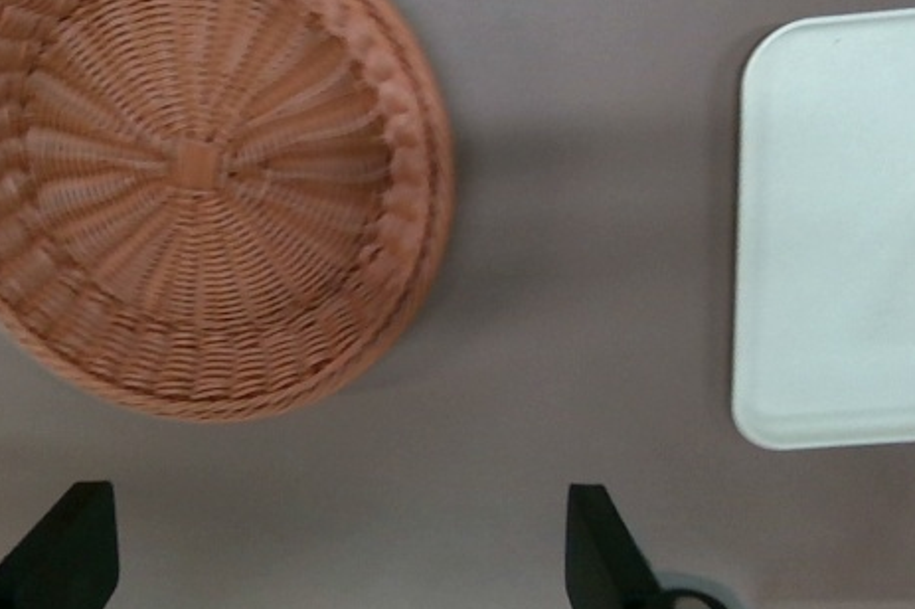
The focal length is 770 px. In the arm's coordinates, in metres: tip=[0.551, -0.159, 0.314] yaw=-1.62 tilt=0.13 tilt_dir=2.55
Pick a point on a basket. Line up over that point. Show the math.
Basket: at (186, 153)
Spot straight below the gripper: (412, 210)
Error right in the picture ≈ -0.134 m
Error up in the picture ≈ 0.025 m
Picture right, in the arm's axes = (cos(yaw), sin(yaw)) = (cos(-1.62), sin(-1.62)) = (-0.049, -0.999)
Picture up, in the arm's axes = (-sin(yaw), cos(yaw)) = (0.999, -0.049)
Move = error right × picture right + error up × picture up = -0.134 × (-0.049, -0.999) + 0.025 × (0.999, -0.049) = (0.032, 0.133) m
Goal = tip + move = (0.551, -0.159) + (0.032, 0.133) = (0.583, -0.026) m
Length of the move = √(0.032² + 0.133²) = 0.137 m
Lined up already (within 0.02 m)? 0.137 ≥ 0.02, so no
